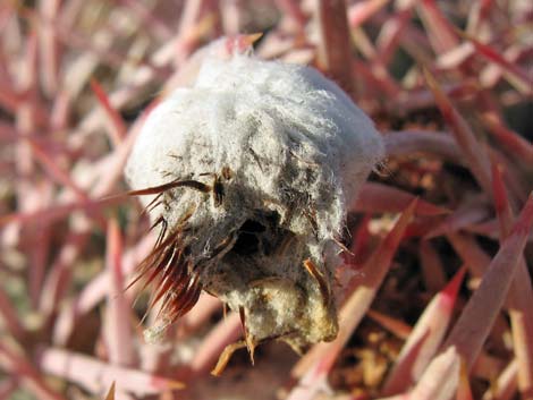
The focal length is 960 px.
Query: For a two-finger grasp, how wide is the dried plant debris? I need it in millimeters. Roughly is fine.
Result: 31 millimeters
